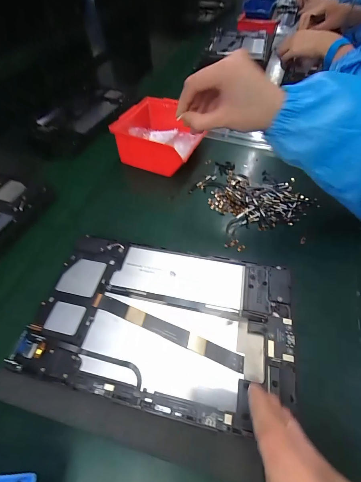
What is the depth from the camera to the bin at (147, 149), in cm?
42.6
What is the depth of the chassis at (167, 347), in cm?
24.0
